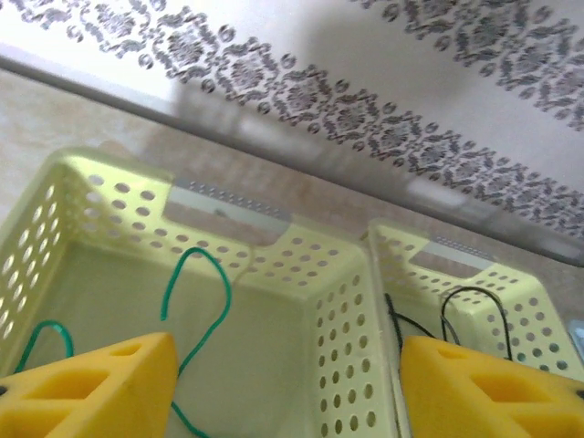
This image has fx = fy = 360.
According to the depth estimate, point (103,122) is 32.4 centimetres from the camera.
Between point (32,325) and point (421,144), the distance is 40.0 centimetres.
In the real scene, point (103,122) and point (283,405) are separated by 28.3 centimetres, point to point.
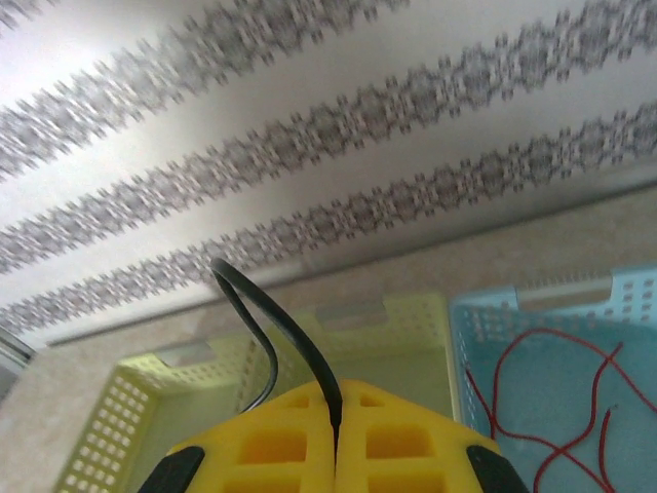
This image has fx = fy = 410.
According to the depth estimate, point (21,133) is 50.6 centimetres from the camera.
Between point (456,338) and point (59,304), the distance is 70.1 centimetres.
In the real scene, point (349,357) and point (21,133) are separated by 50.0 centimetres, point to point.
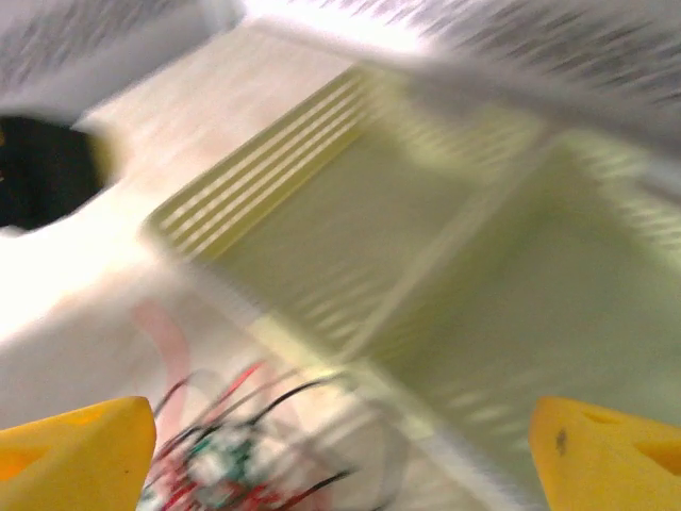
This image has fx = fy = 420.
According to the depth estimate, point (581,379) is 31.0 centimetres from the camera.
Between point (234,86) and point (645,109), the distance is 51.7 centimetres.
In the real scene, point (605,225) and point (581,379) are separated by 15.7 centimetres, point to point.
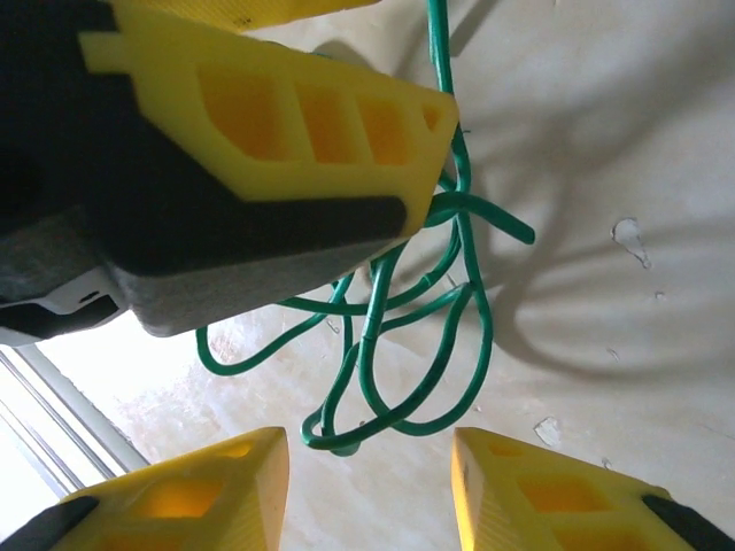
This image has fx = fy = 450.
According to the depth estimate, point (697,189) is 9.3 centimetres from the camera.
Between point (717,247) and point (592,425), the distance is 5.1 centimetres.
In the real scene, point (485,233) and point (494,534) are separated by 7.0 centimetres, point to point.
